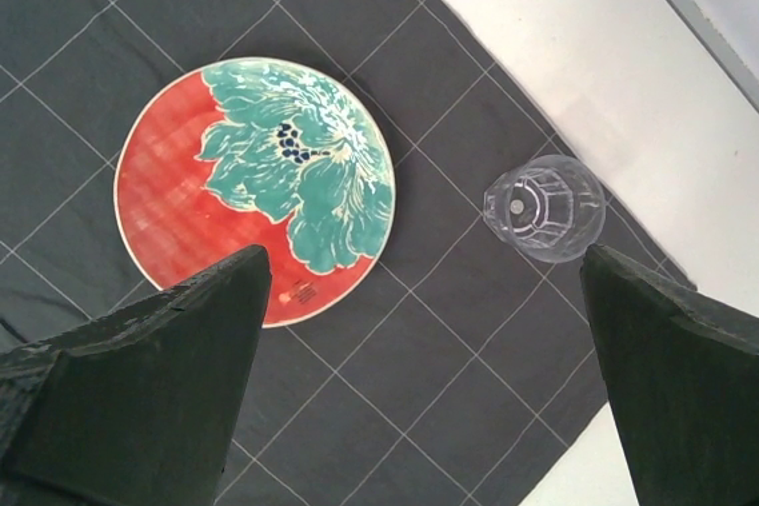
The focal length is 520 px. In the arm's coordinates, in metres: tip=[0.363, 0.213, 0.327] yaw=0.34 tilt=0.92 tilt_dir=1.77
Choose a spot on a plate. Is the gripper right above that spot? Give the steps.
Plate: pixel (254, 151)
Where the gripper would land: (360, 219)
Error right in the image ~ -0.089 m
Error up in the image ~ 0.057 m
Image right, in the arm's axes = (cos(yaw), sin(yaw)) = (cos(0.34), sin(0.34)) = (0.943, 0.333)
Image up, in the arm's axes = (-sin(yaw), cos(yaw)) = (-0.333, 0.943)
Move = error right * image right + error up * image up = -0.089 * (0.943, 0.333) + 0.057 * (-0.333, 0.943) = (-0.103, 0.024) m
Goal = tip + move = (0.363, 0.213) + (-0.103, 0.024) = (0.260, 0.237) m
Length of the move = sqrt((-0.103)**2 + 0.024**2) = 0.106 m
Lined up (within 0.02 m)? 0.106 >= 0.02, so no
